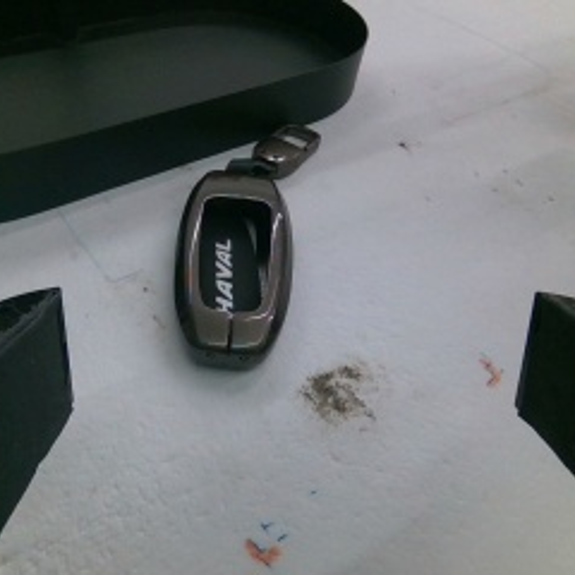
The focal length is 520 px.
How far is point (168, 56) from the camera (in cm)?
31.1
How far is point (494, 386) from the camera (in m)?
0.17
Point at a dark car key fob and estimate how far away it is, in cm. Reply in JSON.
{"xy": [233, 255], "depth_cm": 19.1}
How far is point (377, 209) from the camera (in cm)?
23.1
